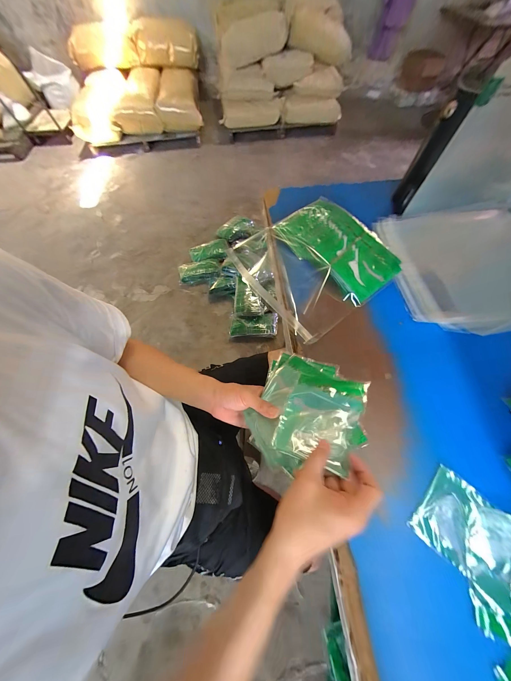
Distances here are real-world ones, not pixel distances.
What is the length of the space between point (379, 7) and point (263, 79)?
3.224 feet

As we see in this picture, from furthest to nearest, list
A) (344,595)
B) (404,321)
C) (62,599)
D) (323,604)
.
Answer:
1. (323,604)
2. (404,321)
3. (344,595)
4. (62,599)

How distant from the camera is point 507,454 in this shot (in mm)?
340

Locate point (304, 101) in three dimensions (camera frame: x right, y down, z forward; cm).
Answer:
(34.2, -165.9, 149.1)

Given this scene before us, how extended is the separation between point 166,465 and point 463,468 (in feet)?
1.557

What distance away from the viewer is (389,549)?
302 mm

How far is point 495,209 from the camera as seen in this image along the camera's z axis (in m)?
0.540

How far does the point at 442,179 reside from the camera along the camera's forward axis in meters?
0.496

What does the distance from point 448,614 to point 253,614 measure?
27.0cm

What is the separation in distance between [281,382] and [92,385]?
269mm

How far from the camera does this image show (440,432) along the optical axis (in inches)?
14.14

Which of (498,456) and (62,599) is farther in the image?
(498,456)

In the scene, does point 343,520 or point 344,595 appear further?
point 344,595

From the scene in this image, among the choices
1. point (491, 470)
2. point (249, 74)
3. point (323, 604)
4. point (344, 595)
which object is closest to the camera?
point (344, 595)

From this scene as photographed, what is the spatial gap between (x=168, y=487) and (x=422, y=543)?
38.0 centimetres

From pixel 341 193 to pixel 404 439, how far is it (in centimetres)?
65.4

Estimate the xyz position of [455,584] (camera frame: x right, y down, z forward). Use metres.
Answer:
(0.262, 0.320, 0.282)

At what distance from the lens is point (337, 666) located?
0.502 metres

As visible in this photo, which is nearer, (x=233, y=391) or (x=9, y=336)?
(x=9, y=336)

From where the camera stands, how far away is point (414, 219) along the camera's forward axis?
53.8 cm

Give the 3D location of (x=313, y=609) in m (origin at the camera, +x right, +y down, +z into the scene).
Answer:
(0.216, 0.991, 0.793)

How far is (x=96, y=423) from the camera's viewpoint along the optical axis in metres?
0.242

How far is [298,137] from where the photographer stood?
177.7cm
